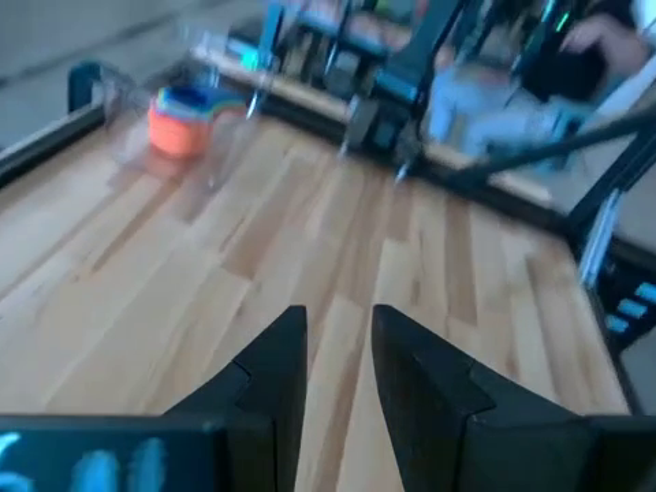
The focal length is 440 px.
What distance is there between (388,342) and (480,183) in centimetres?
76.1

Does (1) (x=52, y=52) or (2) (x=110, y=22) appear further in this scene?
(2) (x=110, y=22)

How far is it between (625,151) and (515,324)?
1.155ft

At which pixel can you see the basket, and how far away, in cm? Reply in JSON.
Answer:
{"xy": [99, 96], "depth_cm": 61.1}

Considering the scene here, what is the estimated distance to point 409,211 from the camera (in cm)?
68.3

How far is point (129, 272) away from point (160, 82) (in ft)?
1.33

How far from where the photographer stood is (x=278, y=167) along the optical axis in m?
0.65

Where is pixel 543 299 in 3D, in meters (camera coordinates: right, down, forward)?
(0.297, 0.075, 0.627)

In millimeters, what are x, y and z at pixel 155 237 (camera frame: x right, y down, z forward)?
(-186, -9, 465)

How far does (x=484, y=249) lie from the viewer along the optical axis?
2.215 feet

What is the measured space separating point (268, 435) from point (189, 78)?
799 mm

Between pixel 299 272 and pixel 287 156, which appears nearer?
pixel 299 272

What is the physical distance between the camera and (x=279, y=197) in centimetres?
59.3

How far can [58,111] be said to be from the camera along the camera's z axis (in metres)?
2.01

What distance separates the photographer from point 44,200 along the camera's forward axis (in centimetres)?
44.8

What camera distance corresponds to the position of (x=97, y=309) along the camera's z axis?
37.8 centimetres

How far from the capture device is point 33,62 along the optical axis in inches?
89.05

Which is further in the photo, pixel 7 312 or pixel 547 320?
pixel 547 320
